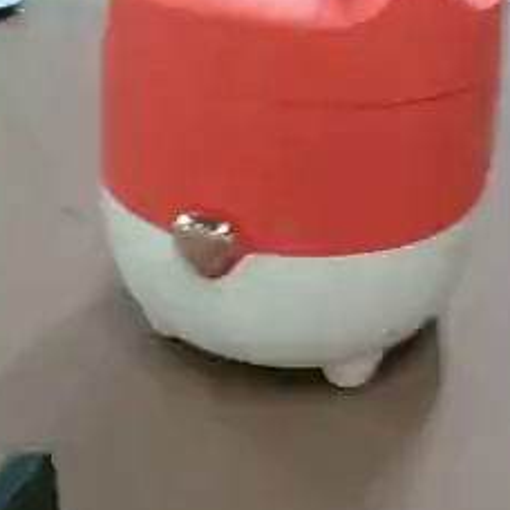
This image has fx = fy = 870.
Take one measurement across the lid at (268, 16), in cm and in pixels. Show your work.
Actual size ≈ 15.0 cm
Endpoints: (111, 14), (498, 19)
Apparent size = sqrt((498 - 111)^2 + (19 - 14)^2) = 387 px
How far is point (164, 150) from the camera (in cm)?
32.8
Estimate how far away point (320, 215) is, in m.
0.327
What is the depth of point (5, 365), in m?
0.387
